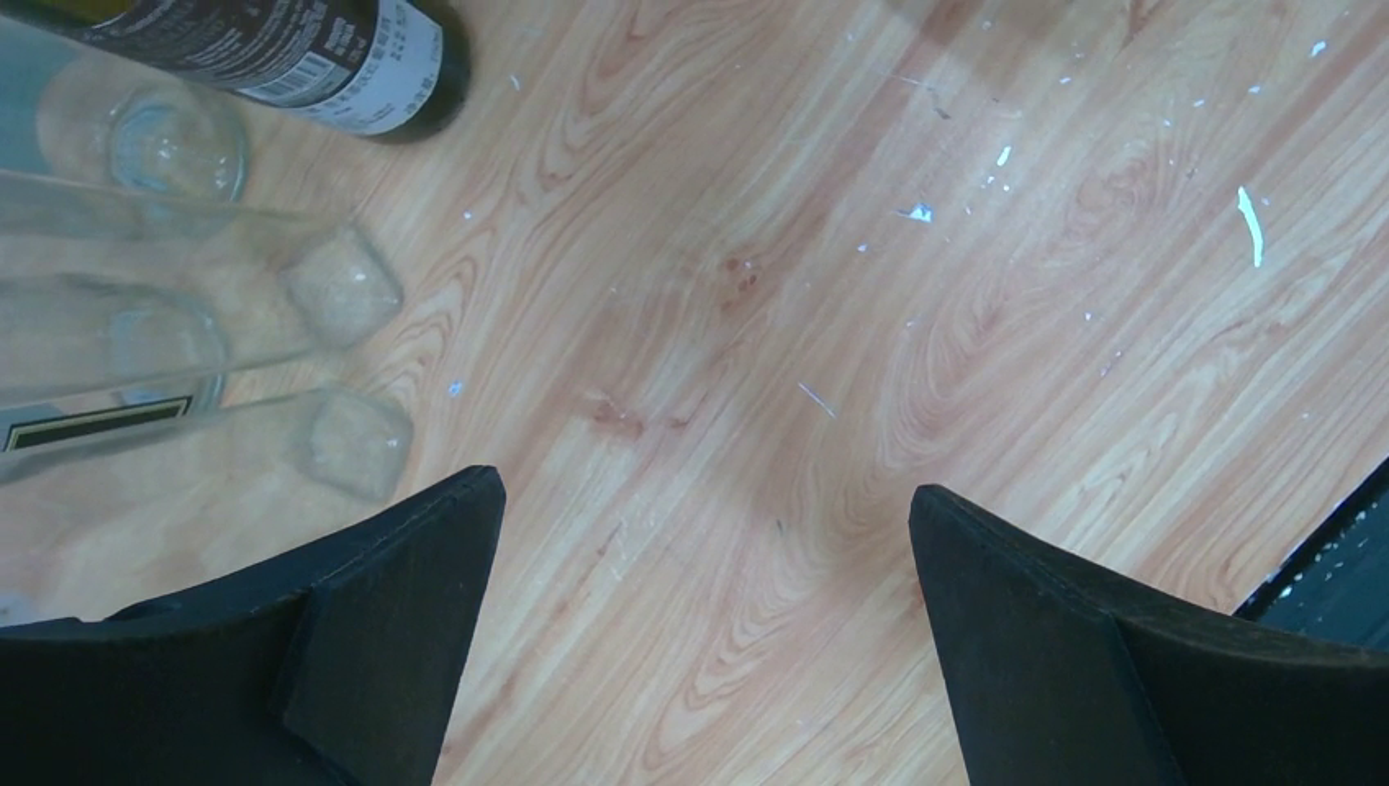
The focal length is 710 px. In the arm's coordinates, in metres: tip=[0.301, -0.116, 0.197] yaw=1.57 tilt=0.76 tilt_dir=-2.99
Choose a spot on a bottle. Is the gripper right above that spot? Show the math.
Bottle: pixel (354, 64)
Going straight down, the gripper lands at: (763, 394)
Error right in the image ~ -0.138 m
Error up in the image ~ 0.120 m
Image right, in the arm's axes = (cos(yaw), sin(yaw)) = (cos(1.57), sin(1.57)) = (0.001, 1.000)
Image up, in the arm's axes = (-sin(yaw), cos(yaw)) = (-1.000, 0.001)
Move = error right * image right + error up * image up = -0.138 * (0.001, 1.000) + 0.120 * (-1.000, 0.001) = (-0.120, -0.138) m
Target = tip + move = (0.301, -0.116) + (-0.120, -0.138) = (0.181, -0.254) m
Distance to move = sqrt((-0.120)**2 + (-0.138)**2) = 0.183 m
Lined up (within 0.02 m)? 0.183 >= 0.02, so no
